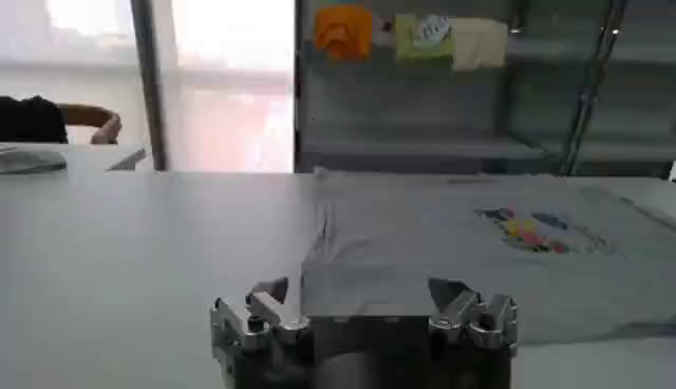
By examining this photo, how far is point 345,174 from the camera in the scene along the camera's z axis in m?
0.679

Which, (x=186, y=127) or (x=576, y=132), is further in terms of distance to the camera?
(x=186, y=127)

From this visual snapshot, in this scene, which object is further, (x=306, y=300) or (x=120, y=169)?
(x=120, y=169)

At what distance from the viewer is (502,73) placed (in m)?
1.545

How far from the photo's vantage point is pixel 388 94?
152.0cm

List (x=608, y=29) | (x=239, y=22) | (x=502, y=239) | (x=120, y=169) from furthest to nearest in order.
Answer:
(x=239, y=22) > (x=608, y=29) > (x=120, y=169) > (x=502, y=239)

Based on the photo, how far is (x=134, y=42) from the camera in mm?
1576

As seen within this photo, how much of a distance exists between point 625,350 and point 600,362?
3.5 centimetres

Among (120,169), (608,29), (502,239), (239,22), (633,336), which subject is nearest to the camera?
(633,336)

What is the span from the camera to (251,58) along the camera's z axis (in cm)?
161.2

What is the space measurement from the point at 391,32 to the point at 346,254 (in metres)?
0.938

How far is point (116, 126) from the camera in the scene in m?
1.370

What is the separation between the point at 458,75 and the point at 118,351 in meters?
1.585

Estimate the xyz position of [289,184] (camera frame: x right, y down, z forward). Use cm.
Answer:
(-8.2, -1.9, 61.9)

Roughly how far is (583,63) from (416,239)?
3.603 feet

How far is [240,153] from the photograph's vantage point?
1.777 m

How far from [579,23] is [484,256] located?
1.155 metres

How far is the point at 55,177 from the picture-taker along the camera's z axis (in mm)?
597

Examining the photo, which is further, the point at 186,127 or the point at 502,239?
the point at 186,127

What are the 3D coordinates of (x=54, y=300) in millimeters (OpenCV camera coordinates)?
(-261, 97, 320)

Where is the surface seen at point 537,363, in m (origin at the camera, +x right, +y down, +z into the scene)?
(0.164, 0.137, 0.282)

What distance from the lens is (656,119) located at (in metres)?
1.755

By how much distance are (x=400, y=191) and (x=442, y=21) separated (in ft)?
2.526
